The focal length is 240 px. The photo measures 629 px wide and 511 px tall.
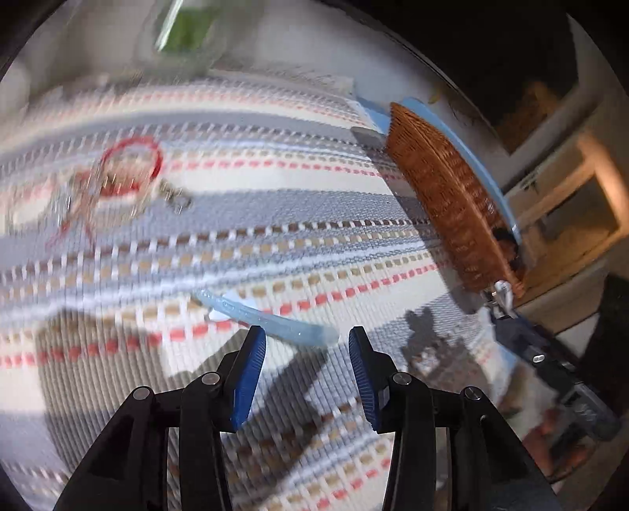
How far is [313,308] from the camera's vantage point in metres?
0.152

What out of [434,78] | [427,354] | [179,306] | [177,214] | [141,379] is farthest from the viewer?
[434,78]

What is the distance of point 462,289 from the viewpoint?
0.244 m

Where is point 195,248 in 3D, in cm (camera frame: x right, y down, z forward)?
(-6.9, -1.2, 13.5)

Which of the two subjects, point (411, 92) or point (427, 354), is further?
point (411, 92)

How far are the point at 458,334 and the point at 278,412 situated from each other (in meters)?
0.192

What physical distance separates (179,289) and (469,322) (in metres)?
0.275

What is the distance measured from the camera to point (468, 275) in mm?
238

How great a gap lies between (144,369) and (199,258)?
0.235 ft

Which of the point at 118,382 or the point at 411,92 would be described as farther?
the point at 411,92

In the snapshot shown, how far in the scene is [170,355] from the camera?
103mm

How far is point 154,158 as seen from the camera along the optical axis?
0.484ft

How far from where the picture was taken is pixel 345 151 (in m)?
0.262

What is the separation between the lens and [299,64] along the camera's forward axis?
319mm

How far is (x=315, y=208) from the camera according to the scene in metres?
0.195

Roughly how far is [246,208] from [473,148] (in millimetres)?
971

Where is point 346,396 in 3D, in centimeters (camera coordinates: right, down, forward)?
(2.3, 7.8, 13.3)
